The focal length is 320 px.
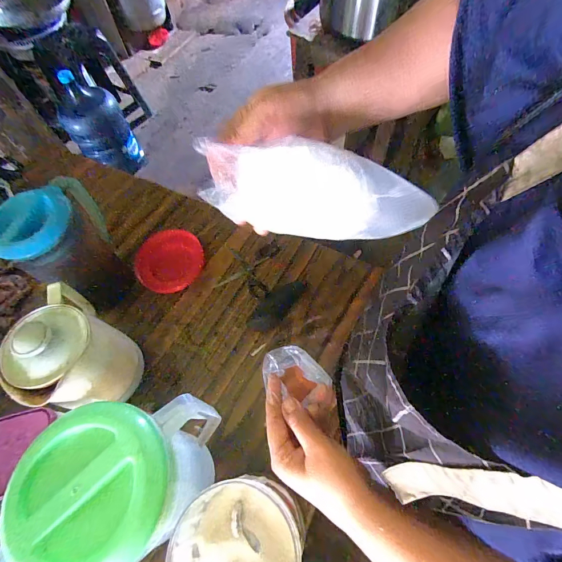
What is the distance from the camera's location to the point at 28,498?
0.300 m

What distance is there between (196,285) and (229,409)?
10.10 inches

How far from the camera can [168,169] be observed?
2018 mm

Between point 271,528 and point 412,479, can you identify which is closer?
point 412,479

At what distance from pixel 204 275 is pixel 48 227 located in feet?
0.931

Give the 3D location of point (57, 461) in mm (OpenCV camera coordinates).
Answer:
(-215, 173, 312)

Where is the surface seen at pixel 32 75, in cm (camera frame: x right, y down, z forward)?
(-132.2, -109.6, 173.1)

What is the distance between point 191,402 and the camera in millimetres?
370

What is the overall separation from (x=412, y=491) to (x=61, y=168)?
176.9 cm

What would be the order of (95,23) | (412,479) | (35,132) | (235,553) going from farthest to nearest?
1. (95,23)
2. (35,132)
3. (235,553)
4. (412,479)

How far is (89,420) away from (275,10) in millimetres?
2607

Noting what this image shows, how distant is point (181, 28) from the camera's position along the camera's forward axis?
227.4 cm

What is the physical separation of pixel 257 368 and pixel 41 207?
0.428 metres

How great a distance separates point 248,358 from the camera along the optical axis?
1.979 feet

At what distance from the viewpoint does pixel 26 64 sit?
5.535ft

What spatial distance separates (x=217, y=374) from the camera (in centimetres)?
59.9

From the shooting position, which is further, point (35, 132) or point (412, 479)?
point (35, 132)

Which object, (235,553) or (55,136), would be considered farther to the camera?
(55,136)

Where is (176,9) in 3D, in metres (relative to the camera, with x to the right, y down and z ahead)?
(-0.699, -1.812, 2.168)

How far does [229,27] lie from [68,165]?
5.237 feet

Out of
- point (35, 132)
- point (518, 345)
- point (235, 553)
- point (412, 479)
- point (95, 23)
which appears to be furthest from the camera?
point (95, 23)

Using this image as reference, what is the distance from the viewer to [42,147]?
1376 mm

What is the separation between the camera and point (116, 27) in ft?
6.898
